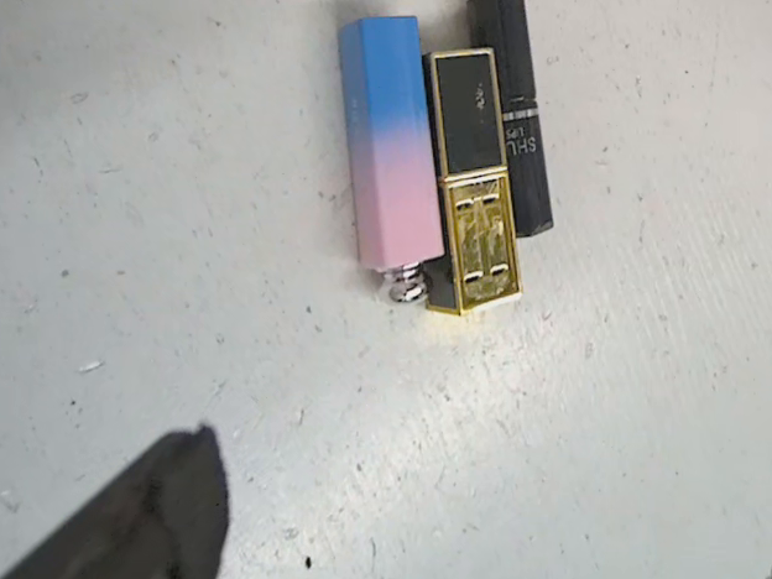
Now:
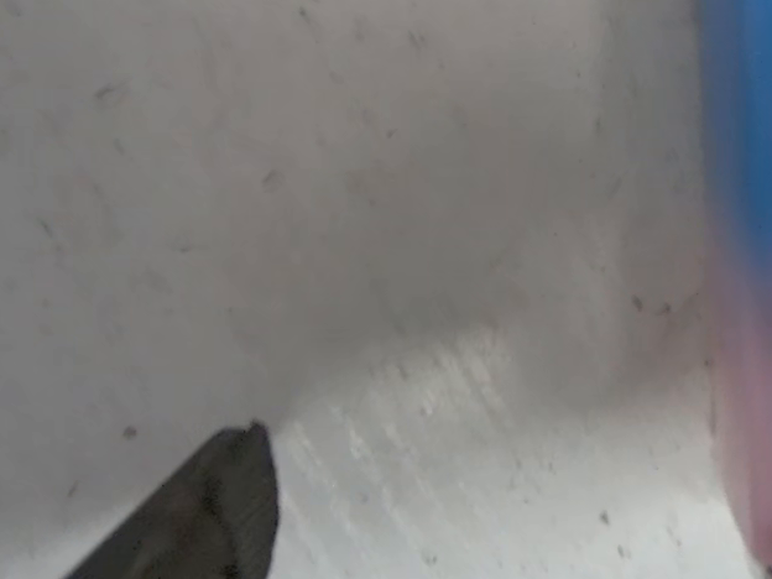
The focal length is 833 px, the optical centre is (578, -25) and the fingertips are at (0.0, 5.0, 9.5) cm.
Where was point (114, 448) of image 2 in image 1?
[56, 283]
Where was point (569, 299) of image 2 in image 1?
[289, 194]
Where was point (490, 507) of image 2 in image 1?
[253, 307]
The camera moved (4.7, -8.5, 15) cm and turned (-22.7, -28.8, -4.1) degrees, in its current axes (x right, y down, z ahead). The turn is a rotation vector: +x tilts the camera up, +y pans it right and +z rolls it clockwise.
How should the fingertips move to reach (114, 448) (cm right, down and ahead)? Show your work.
In image 1: (56, 283)
Lens distortion: small
With the camera's turn undone = (56, 283) rotated by (22.7, 28.8, 4.1) degrees = (540, -102)
Shift in y = -102 - 448 = -550 px
Pixels from centre = -102 - (-25) = -77 px
Depth = (focal length · move down - pixels from centre · move ahead) / shift = (833 · (-8.5) - (-77) · 15) / (-550) = (-7080.5 - (-1155)) / (-550) = -5925.5 / (-550) = 10.8 cm
Right of the camera ≈ -6.1 cm
Down from the camera ≈ 5.8 cm
From the fingertips = (right, down, depth) - fingertips = (-6.1, 5.8, 10.8) - (0.0, 5.0, 9.5) = (-6.1, 0.8, 1.3) cm
Is that point where the fingertips would close? no
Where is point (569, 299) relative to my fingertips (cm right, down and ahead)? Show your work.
In image 1: (289, 194)
Lens distortion: small
With the camera's turn undone = (289, 194) rotated by (22.7, 28.8, 4.1) degrees = (724, -155)
Shift in y = -155 - 299 = -454 px
Pixels from centre = -155 - (-25) = -130 px
Depth = (focal length · move down - pixels from centre · move ahead) / shift = (833 · (-8.5) - (-130) · 15) / (-454) = (-7080.5 - (-1950)) / (-454) = -5130.5 / (-454) = 11.3 cm
Right of the camera ≈ -0.2 cm
Down from the camera ≈ 4.1 cm
From the fingertips = (right, down, depth) - fingertips = (-0.2, 4.1, 11.3) - (0.0, 5.0, 9.5) = (-0.2, -0.9, 1.8) cm
Is that point where the fingertips would close? no
